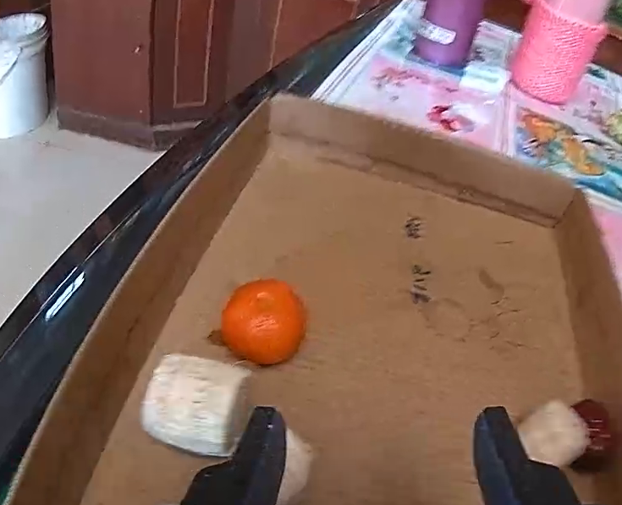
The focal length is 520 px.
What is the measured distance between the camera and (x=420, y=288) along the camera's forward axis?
0.251m

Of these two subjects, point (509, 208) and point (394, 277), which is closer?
point (394, 277)

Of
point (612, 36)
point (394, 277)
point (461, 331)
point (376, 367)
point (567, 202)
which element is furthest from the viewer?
point (612, 36)

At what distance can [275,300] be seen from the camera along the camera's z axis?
197mm

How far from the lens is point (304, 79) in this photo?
409 millimetres

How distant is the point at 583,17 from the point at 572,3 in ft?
0.059

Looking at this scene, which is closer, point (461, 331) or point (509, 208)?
point (461, 331)

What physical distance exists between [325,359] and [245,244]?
0.077 m

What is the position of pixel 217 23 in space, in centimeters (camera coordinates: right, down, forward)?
(-29.4, -67.9, 142.8)

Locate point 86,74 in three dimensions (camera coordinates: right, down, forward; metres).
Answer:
(-0.740, -0.576, 1.514)

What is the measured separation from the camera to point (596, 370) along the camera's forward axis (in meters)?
0.215

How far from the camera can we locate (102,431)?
0.547 feet

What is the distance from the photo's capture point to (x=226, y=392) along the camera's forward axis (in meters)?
0.161

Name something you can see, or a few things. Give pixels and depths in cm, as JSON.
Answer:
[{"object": "white bucket", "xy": [9, 74], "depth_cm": 147.1}, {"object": "pink knit-sleeved bottle", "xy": [570, 32], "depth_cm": 43.4}]

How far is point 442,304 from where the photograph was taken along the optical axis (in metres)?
0.245

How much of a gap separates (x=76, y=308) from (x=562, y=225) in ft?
0.926

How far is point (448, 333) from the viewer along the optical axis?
231mm

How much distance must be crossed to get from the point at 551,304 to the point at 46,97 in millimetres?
1890
